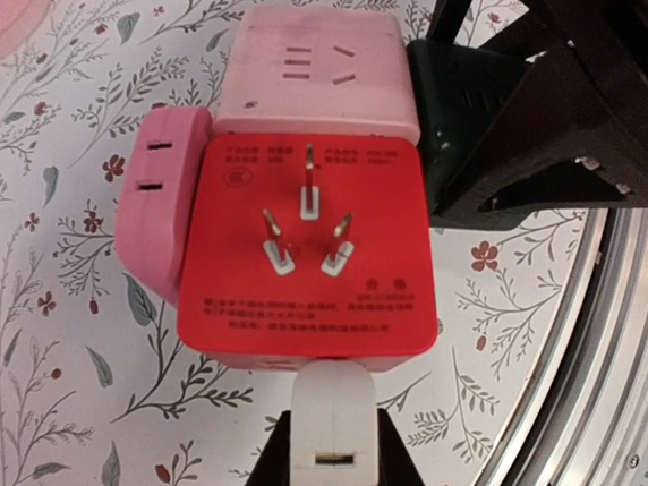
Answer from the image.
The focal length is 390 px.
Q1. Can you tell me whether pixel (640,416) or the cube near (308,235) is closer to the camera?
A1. The cube near (308,235) is nearer.

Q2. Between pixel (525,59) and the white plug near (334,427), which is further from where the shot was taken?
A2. That would be pixel (525,59).

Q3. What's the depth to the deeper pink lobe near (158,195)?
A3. About 8.5 cm from the camera.

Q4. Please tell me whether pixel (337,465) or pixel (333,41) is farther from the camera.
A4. Pixel (333,41), by depth.

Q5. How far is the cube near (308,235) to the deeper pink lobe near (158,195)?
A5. I'd say 3.7 cm.

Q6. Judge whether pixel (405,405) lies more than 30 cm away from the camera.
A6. No.

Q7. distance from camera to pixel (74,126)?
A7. Close to 21.6 cm.

